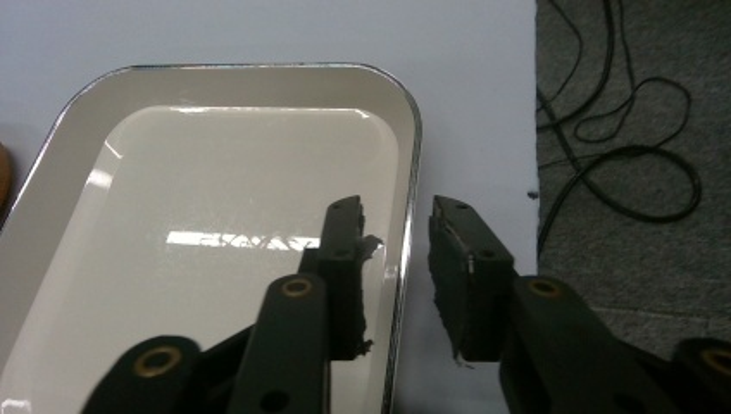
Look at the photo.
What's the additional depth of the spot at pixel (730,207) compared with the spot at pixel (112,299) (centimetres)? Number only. 66.9
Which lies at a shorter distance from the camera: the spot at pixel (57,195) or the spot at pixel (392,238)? spot at pixel (392,238)
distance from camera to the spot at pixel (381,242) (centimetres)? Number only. 11.8
